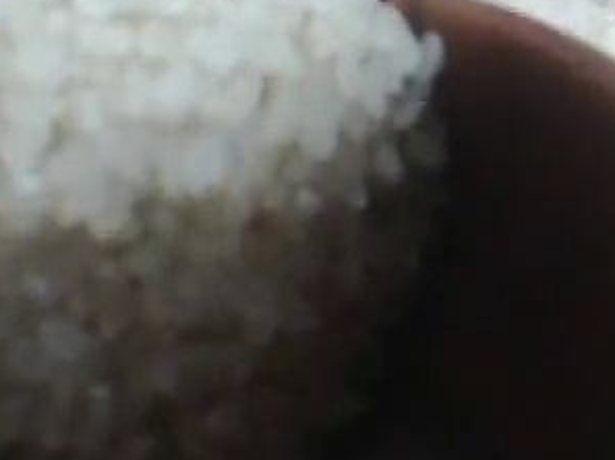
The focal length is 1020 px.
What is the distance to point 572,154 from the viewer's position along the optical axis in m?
0.097

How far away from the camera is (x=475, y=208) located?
10.7cm

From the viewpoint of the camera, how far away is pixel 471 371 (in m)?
0.111

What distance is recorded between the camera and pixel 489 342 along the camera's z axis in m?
0.109

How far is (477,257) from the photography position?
0.355 ft

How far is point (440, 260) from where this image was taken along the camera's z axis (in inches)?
4.33

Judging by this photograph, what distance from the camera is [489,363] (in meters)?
0.110

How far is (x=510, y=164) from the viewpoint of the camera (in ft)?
0.336

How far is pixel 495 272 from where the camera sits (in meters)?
0.107
